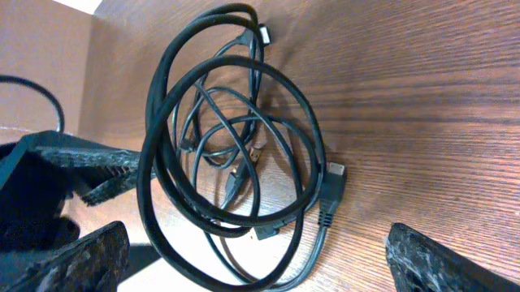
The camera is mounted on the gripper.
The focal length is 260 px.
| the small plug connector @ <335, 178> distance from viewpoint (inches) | 7 |
